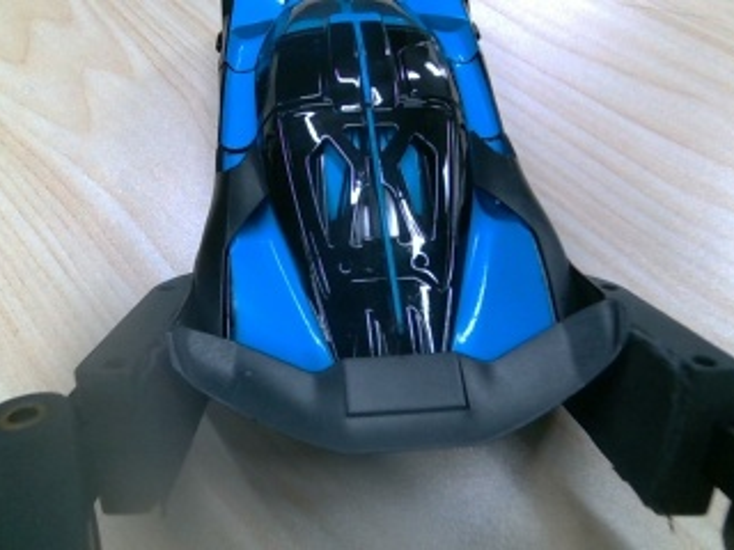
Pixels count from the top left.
> Which of the surface at (384, 310) and the surface at (675, 303) is at the greater distance from the camera?
The surface at (675, 303).
> Can you tell if the surface at (313, 360) is more than 3 centimeters away from the camera? Answer yes or no.
Yes.
> need distance the surface at (453, 118) to the surface at (313, 360)
No need to be exact.
Approximately 5 centimeters.
> In three-dimensional space, how far apart are the surface at (634, 168) and the surface at (377, 198)? No need to be exact.
Approximately 9 centimeters.
